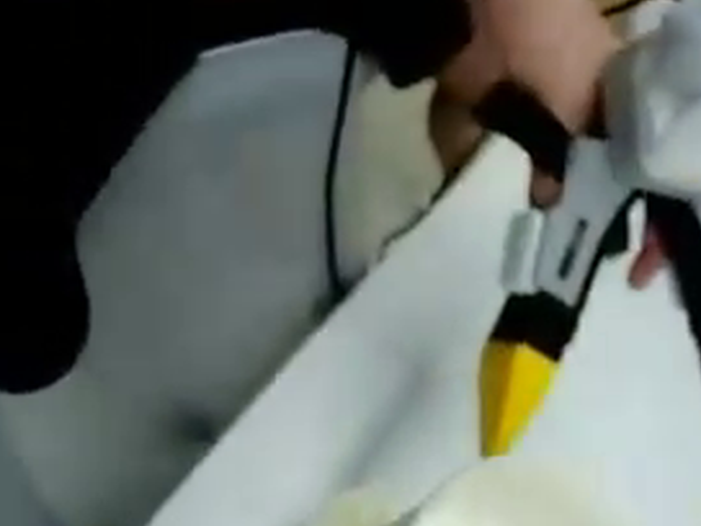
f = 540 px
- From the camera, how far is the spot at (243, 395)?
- About 340 mm
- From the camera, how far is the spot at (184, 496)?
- About 270 mm
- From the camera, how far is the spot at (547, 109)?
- About 216 mm
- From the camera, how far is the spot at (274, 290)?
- About 324 mm
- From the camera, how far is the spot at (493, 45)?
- About 233 mm
